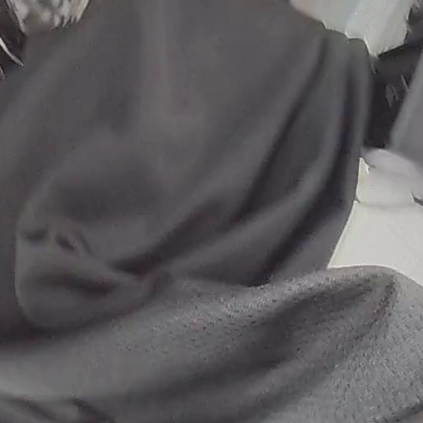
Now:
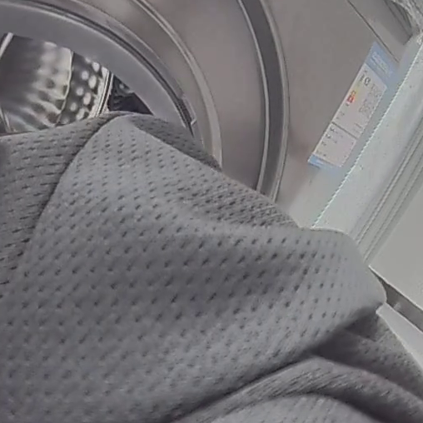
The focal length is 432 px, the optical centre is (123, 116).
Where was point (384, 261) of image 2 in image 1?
hidden
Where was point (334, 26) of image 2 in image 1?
out of view
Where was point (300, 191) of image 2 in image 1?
out of view
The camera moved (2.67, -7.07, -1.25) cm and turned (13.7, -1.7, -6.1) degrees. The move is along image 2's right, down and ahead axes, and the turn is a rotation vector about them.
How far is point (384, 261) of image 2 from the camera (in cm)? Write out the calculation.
Match in image 1: hidden, so can't triangulate
Estimated depth ≈ 209.3 cm
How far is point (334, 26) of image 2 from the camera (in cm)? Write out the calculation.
Match in image 1: out of view, so can't triangulate
Estimated depth ≈ 27.2 cm
